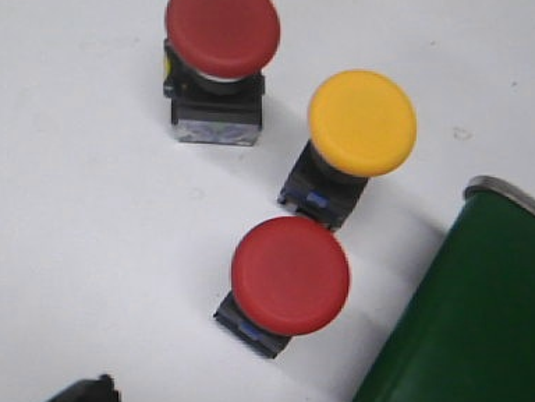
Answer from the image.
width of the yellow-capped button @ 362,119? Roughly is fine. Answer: About 4 centimetres
